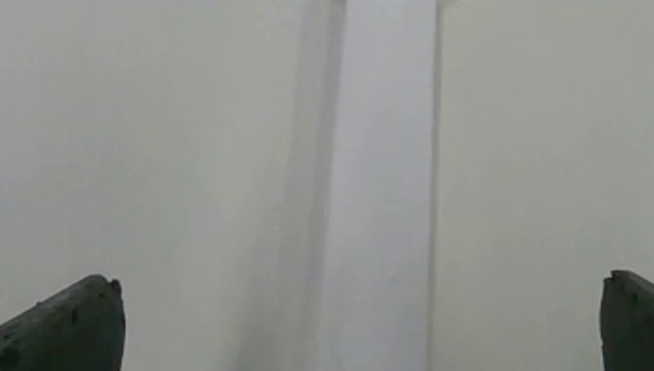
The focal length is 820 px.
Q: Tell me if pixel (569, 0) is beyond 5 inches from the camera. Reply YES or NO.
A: YES.
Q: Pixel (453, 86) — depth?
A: 10.6 inches.
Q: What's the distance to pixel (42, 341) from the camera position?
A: 4.5 inches.
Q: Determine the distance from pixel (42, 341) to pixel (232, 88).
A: 6.6 inches.
